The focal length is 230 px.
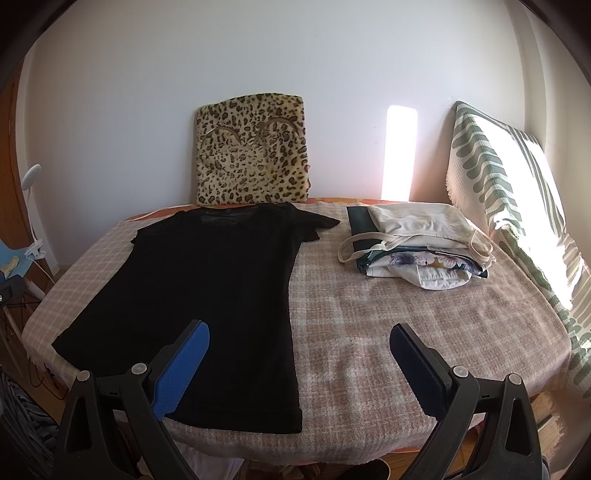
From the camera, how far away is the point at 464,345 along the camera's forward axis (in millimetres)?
227

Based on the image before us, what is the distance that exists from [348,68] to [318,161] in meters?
0.355

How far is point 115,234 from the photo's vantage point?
1.875 feet

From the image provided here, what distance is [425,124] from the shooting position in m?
0.621

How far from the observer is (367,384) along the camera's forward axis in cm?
20.8

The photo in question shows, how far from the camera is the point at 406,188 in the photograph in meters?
0.761

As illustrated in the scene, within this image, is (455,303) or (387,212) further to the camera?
(387,212)

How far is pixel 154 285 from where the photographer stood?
1.116 feet

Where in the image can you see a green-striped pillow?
(517, 207)

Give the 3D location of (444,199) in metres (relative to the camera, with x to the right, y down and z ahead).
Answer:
(0.598, -0.234, 0.767)

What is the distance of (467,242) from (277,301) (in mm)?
347

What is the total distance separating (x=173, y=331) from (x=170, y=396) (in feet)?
0.785

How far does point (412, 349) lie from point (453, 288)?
1.006 ft

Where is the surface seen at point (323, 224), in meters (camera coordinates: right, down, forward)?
(0.057, -0.071, 0.500)

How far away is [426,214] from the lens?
0.395m

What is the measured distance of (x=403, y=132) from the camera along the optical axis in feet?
2.125

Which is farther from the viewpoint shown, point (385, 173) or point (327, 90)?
point (385, 173)
